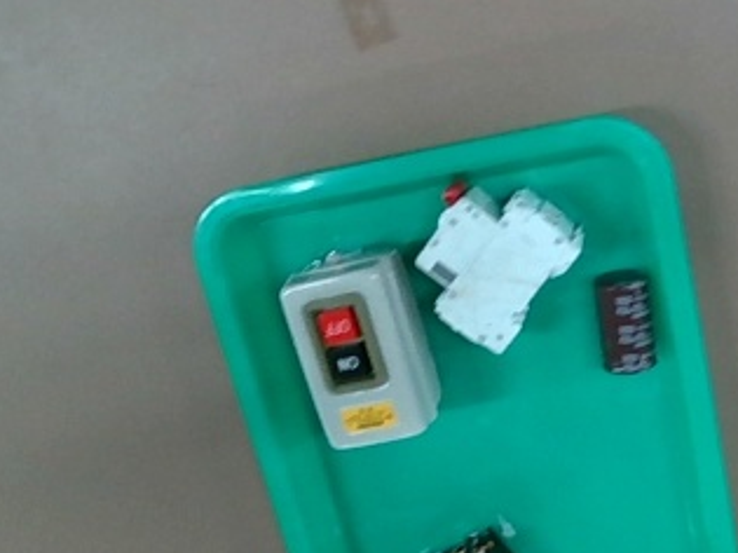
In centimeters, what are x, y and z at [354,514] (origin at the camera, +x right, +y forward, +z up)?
(-0.7, 57.5, -14.8)

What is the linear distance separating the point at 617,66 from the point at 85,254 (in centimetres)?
32.9

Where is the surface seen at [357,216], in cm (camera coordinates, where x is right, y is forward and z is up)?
(-0.5, 51.5, 3.3)

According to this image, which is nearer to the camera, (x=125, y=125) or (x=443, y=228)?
(x=443, y=228)

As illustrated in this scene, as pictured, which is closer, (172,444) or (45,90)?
(45,90)

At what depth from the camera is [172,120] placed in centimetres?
52.9

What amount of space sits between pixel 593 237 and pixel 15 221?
34.2 centimetres

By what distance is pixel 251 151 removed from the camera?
522 millimetres

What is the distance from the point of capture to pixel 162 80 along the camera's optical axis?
0.52 m

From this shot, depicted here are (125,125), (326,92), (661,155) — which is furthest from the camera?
(125,125)

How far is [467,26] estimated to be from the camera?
46.8 cm

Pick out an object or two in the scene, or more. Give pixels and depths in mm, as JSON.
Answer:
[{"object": "white breaker", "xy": [500, 268], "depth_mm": 466}, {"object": "switch box", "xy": [354, 354], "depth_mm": 484}]

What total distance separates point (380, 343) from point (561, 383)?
11.1 centimetres

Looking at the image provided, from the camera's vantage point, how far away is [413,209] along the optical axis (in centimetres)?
50.4

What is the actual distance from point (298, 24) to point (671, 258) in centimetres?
23.2

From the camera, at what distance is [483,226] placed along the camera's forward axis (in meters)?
0.46

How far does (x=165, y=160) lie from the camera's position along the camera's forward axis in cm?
53.8

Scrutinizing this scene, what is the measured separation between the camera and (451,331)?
52.0 centimetres
